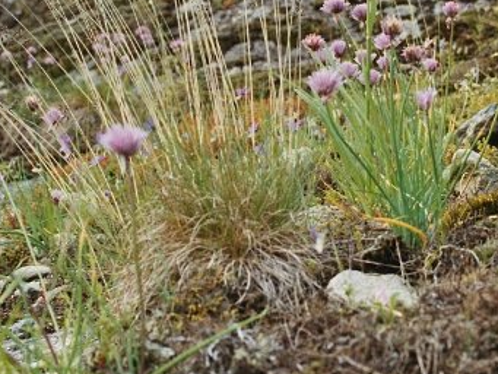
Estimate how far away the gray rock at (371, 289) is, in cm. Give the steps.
Edges: (326, 285), (417, 296)
Real span ≈ 30.8 cm
Span in the image = √((417 − 326)² + (296 − 285)²) = 92 px
Focal length ≈ 700 px
Distance = focal length × real span / span in the image = 700 × 30.8 / 92 = 234.3 cm
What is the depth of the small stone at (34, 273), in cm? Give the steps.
Edges: (12, 275), (51, 270)
Real span ≈ 20.3 cm
Span in the image = √((51 − 12)² + (275 − 270)²) = 39 px
Distance = focal length × real span / span in the image = 700 × 20.3 / 39 = 364.4 cm
